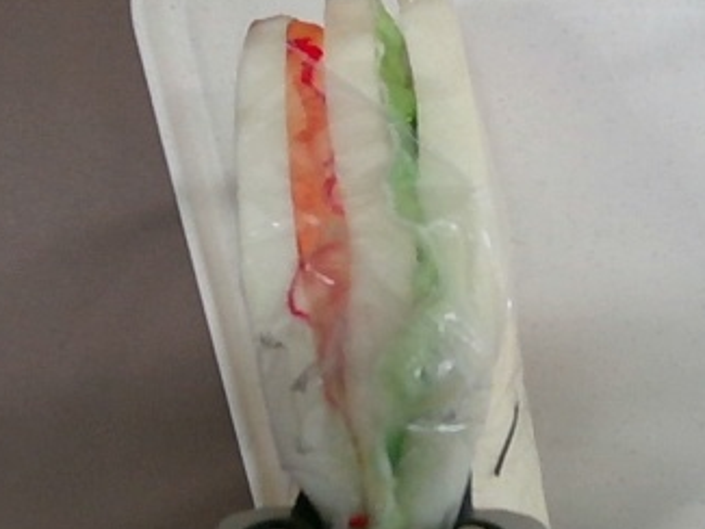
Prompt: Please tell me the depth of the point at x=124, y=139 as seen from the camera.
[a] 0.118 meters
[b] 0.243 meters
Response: [b]

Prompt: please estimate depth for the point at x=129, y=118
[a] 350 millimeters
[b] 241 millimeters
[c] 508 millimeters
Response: [b]

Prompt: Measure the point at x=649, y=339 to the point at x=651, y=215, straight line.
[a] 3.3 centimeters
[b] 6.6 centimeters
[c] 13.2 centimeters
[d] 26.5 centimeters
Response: [a]

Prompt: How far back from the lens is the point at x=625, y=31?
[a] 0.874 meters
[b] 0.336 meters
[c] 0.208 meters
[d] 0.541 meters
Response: [c]

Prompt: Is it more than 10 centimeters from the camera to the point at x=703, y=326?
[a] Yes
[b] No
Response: [a]

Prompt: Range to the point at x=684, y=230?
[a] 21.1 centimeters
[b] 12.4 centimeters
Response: [a]

